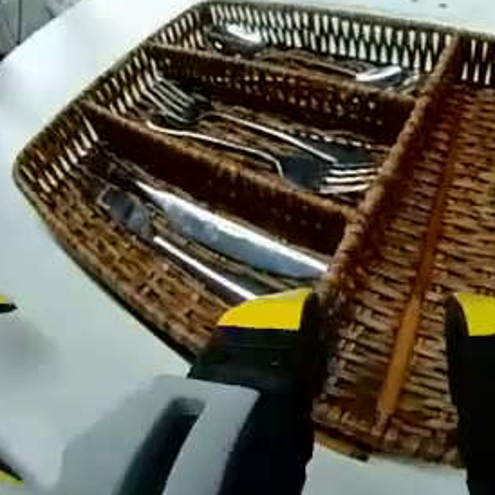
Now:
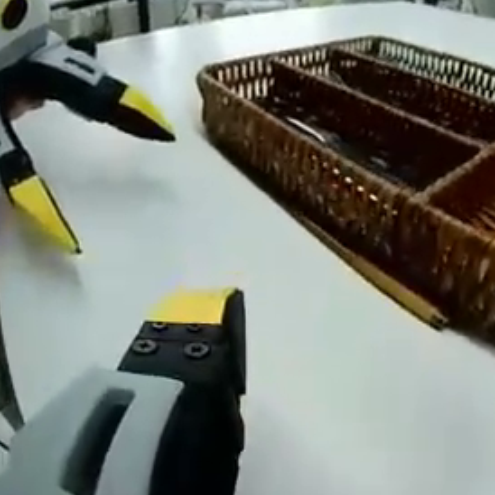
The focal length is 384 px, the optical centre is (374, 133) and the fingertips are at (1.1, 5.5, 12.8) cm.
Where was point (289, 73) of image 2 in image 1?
[107, 120]
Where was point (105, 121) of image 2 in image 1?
out of view
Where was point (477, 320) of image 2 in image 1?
[410, 428]
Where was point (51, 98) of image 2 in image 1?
out of view
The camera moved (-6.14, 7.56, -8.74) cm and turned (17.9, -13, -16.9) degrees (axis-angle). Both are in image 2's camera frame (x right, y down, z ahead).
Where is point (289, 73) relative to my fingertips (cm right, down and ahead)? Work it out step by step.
Match in image 1: (107, 120)
Lens distortion: too large to triangulate
Depth by eye ≈ 35.5 cm
Right of the camera ≈ -8.0 cm
Down from the camera ≈ -5.7 cm
From the fingertips = (right, down, depth) - fingertips = (-8.0, -5.7, 35.5) - (1.1, 5.5, 12.8) = (-9.1, -11.2, 22.7) cm
Between the fingers? no
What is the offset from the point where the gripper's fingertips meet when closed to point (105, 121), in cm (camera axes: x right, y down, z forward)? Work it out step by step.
Match in image 1: out of view, so can't triangulate
Depth by eye ≈ 22.0 cm
Right of the camera ≈ -18.8 cm
Down from the camera ≈ -0.8 cm
From the fingertips = (right, down, depth) - fingertips = (-18.8, -0.8, 22.0) - (1.1, 5.5, 12.8) = (-19.9, -6.3, 9.2) cm
Between the fingers? no
